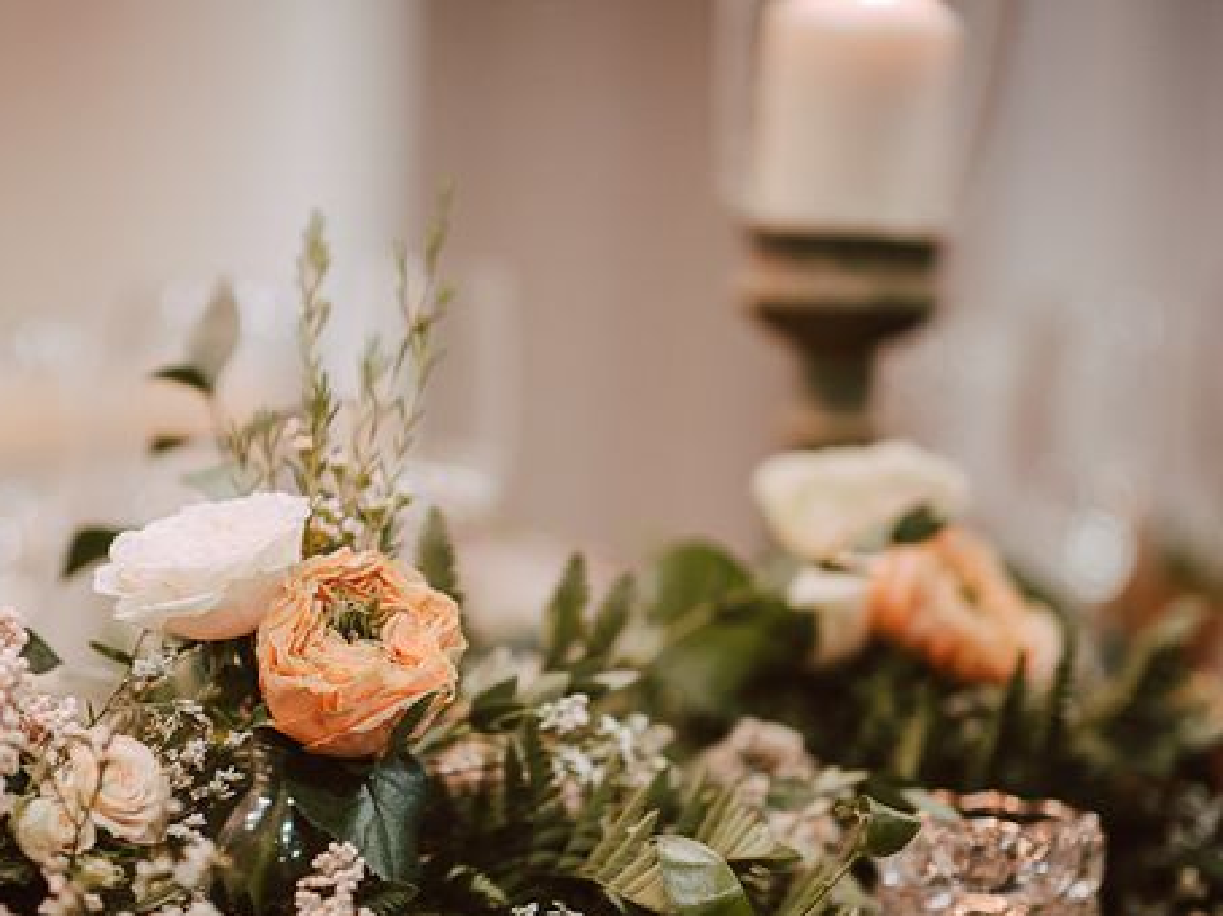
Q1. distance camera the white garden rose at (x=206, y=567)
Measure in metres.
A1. It's roughly 0.892 m from the lens.

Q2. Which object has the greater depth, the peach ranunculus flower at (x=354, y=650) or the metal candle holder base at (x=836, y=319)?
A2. The farther one is the metal candle holder base.

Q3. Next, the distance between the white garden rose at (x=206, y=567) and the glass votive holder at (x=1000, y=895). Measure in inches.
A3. Somewhere around 10.5 in.

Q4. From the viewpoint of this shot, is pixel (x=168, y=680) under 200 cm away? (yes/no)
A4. yes

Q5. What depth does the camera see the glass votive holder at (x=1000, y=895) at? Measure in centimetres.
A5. It's 95.6 cm away.

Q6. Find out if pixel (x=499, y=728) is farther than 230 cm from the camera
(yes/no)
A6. no

